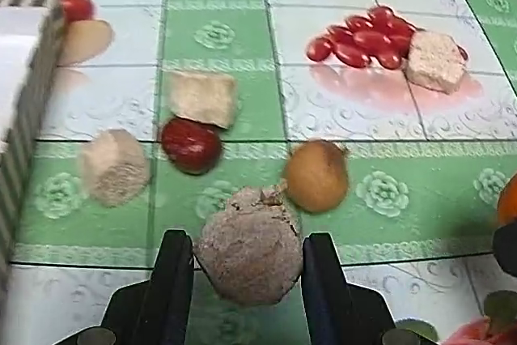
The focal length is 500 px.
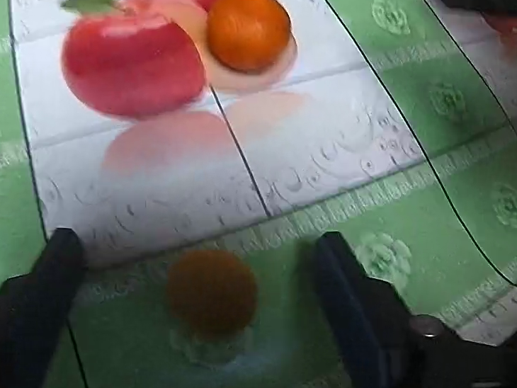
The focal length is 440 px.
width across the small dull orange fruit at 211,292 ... 1.0 inches
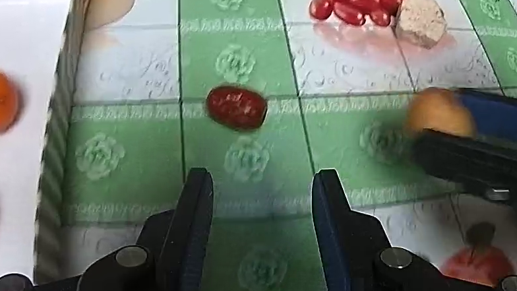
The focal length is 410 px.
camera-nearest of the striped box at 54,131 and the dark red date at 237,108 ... the striped box
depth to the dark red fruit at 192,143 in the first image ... 7.9 inches
